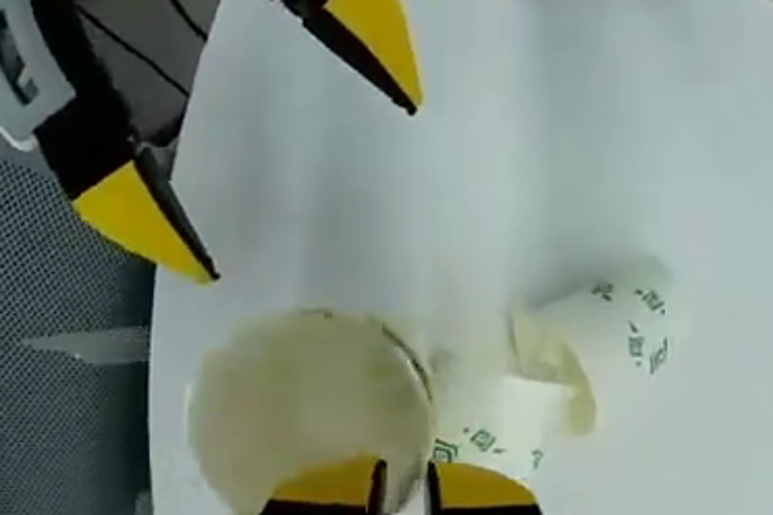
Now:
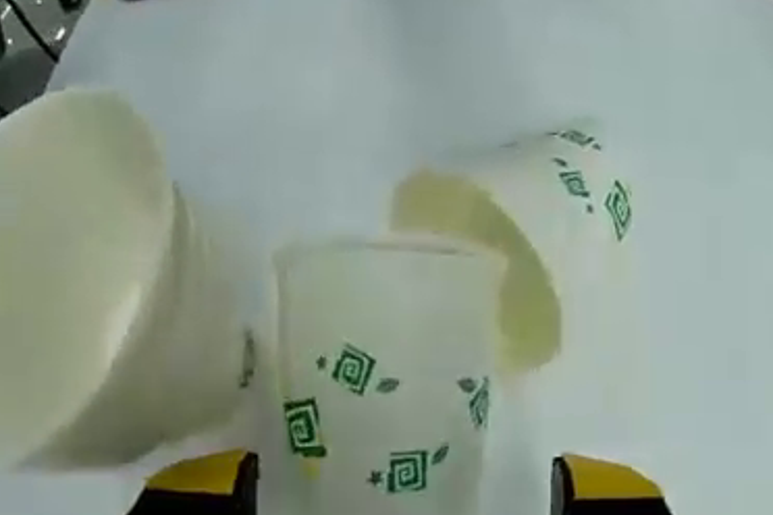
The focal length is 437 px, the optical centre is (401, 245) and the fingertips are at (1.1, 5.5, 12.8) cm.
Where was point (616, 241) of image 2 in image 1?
[653, 373]
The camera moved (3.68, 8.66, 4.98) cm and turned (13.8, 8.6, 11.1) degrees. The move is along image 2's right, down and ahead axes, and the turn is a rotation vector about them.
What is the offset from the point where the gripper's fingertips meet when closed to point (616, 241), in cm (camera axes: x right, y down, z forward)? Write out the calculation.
Match in image 1: (653, 373)
Lens distortion: too large to triangulate
Estimated depth ≈ 13.5 cm
Right of the camera ≈ 7.3 cm
Down from the camera ≈ -0.1 cm
From the fingertips = (right, down, depth) − fingertips = (7.3, -0.1, 13.5) − (1.1, 5.5, 12.8) = (6.2, -5.6, 0.7) cm
If I closed now, would that point be between the fingertips? no
